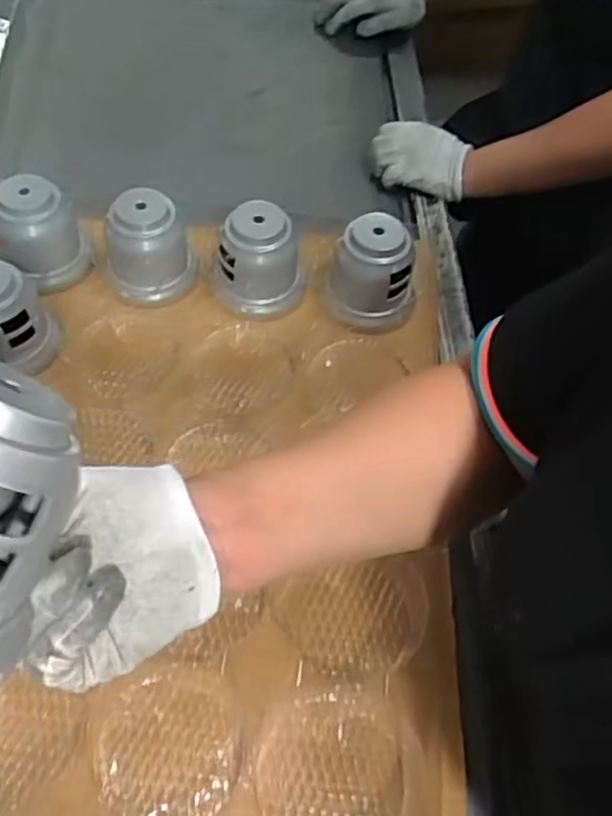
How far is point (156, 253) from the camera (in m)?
0.598
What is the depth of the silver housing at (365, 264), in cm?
62.5
